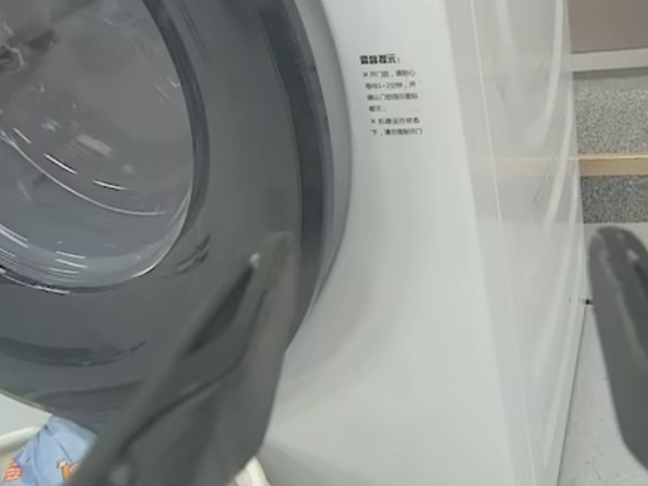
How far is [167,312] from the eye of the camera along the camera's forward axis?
0.519m

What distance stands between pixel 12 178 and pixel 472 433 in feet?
1.345

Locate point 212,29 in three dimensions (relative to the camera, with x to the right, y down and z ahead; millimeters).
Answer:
(-60, -114, 394)

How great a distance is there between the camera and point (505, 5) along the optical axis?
47.7 cm

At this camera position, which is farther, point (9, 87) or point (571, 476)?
point (571, 476)

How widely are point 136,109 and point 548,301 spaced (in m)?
0.384

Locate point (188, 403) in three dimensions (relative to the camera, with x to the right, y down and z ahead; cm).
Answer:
(-1.4, 1.7, 8.5)

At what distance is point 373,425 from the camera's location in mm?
553

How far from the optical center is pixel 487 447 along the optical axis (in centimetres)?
52.2

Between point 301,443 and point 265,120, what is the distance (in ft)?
0.951

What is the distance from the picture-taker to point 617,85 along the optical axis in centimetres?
123.3

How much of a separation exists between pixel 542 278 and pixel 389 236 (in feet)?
0.730

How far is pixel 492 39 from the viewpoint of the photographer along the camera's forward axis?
1.447 ft

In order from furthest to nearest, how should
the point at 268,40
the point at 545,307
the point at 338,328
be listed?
the point at 545,307 → the point at 338,328 → the point at 268,40

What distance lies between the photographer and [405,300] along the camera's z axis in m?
0.478

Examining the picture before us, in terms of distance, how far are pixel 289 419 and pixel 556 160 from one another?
34.3cm

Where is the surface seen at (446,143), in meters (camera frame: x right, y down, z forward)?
(0.068, -0.056, 0.408)

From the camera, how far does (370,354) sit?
1.693 feet

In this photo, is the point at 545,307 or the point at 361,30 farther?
the point at 545,307

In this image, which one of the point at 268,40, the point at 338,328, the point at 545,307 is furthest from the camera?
the point at 545,307

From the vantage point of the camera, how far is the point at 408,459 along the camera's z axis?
558 millimetres

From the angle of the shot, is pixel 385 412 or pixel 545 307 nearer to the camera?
pixel 385 412

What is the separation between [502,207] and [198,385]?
41.9 cm
